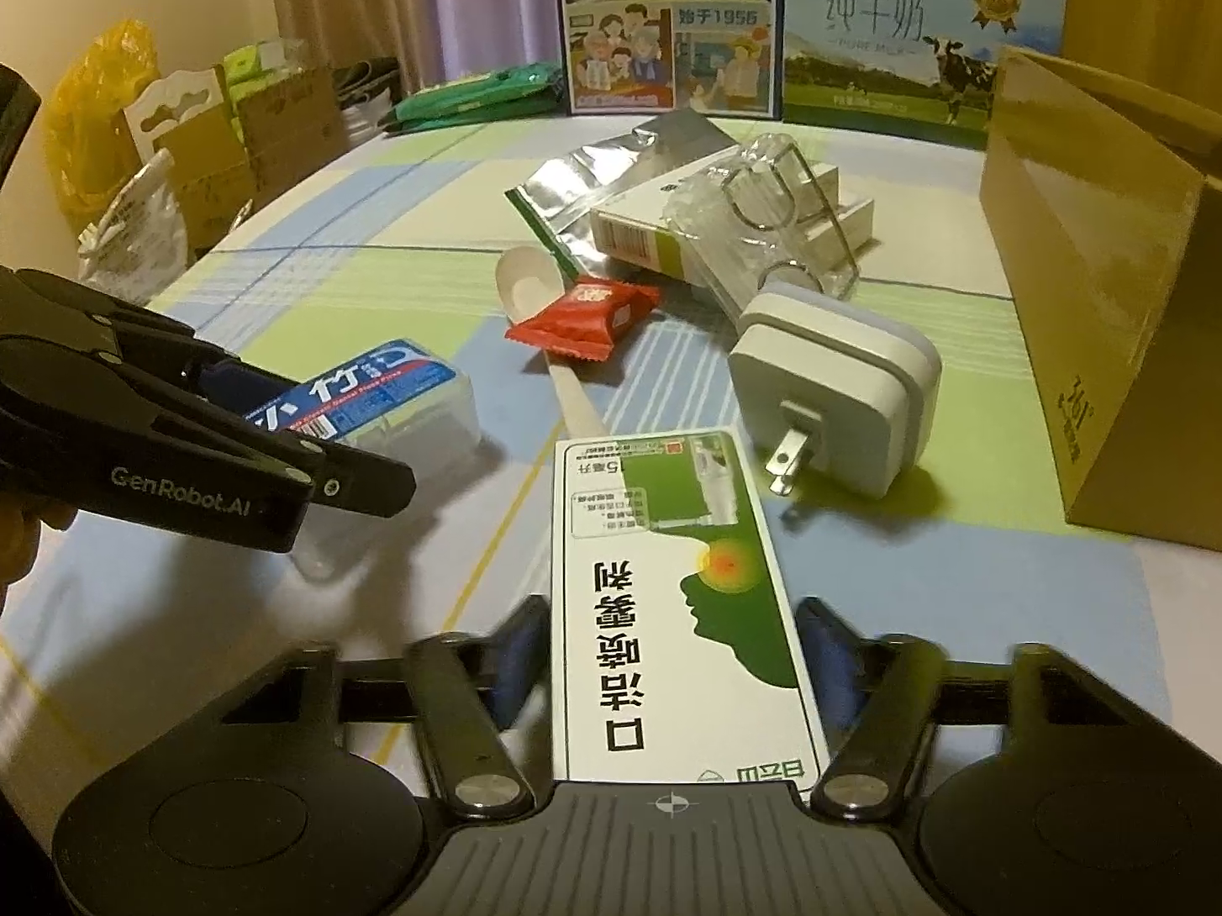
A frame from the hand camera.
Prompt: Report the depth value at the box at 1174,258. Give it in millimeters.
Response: It's 123mm away.

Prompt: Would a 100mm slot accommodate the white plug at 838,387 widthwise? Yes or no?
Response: Yes

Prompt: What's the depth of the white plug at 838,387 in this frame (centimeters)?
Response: Maybe 17cm.

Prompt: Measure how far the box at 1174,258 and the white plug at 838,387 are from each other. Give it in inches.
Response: Close to 4in.

